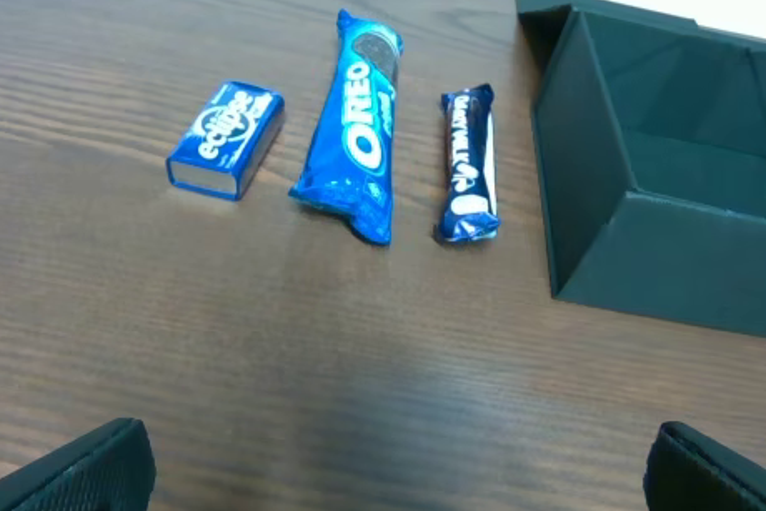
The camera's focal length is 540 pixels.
**To slide the box at pixel (730, 157) toward the centre of the photo, which side of it should you push on, left or right?**
Right.

**Should the camera pan right to bring the box at pixel (730, 157) to the centre of the shot?**
Yes.

